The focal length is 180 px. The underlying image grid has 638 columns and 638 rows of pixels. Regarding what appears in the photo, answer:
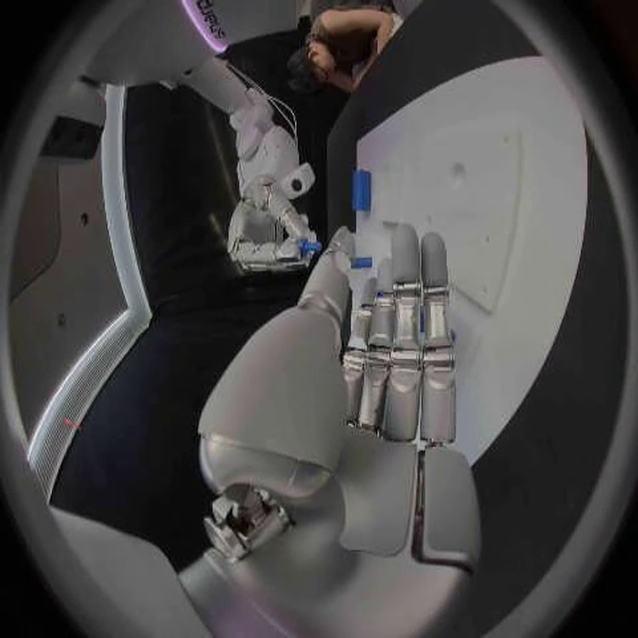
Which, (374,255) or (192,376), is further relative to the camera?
(192,376)

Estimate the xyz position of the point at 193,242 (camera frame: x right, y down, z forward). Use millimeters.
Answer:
(-917, -443, 1044)

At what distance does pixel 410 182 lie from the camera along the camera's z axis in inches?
7.22

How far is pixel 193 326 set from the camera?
1194 mm

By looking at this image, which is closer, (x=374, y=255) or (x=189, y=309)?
(x=374, y=255)

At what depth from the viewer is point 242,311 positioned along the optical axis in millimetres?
1358

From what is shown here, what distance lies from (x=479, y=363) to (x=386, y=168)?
250mm

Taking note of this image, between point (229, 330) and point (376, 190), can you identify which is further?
point (229, 330)

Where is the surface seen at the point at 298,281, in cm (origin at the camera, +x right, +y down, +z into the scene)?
(-19.0, -24.6, 139.0)

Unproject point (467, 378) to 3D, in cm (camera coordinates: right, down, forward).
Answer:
(12.5, 4.0, 12.4)

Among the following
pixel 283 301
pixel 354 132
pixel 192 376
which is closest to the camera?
pixel 354 132

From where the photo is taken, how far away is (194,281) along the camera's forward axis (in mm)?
1186

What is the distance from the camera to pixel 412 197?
0.18 meters

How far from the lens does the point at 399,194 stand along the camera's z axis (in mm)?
210

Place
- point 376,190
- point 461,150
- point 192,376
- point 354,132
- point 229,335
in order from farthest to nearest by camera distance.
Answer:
1. point 229,335
2. point 192,376
3. point 354,132
4. point 376,190
5. point 461,150

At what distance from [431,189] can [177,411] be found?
112.8cm

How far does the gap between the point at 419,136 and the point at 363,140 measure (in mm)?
206

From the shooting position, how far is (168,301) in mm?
1195

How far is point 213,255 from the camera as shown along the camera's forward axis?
1.13 meters

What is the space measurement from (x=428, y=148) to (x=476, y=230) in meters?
0.10

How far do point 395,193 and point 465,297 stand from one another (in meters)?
0.16

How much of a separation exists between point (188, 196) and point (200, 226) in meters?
0.19

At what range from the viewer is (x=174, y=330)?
3.767 feet
